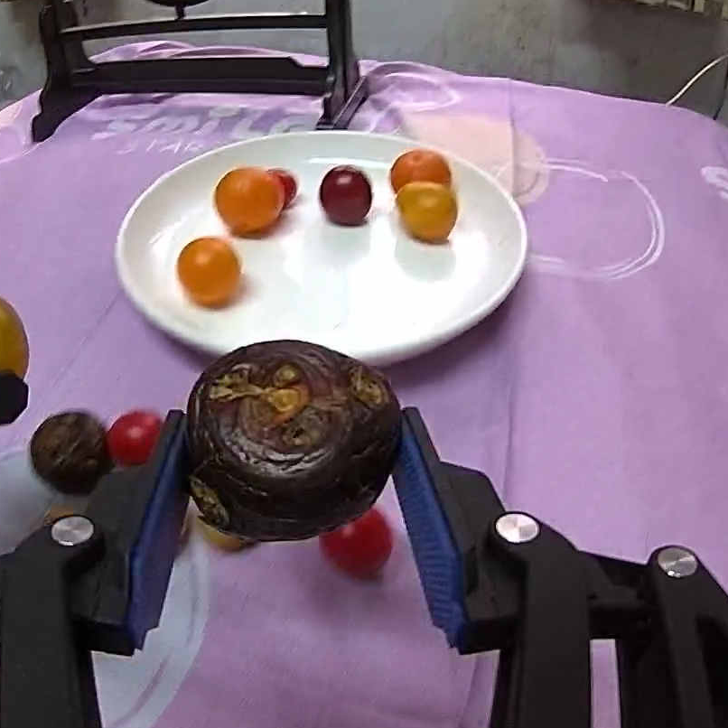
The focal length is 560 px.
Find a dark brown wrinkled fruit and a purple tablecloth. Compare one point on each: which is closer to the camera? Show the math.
Dark brown wrinkled fruit: pixel (294, 440), depth: about 10.2 cm
Purple tablecloth: pixel (667, 417), depth: about 22.8 cm
Depths: 10.2 < 22.8
Closer to the camera: dark brown wrinkled fruit
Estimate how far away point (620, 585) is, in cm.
6.6
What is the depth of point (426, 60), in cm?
106.5
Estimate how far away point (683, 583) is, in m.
0.06
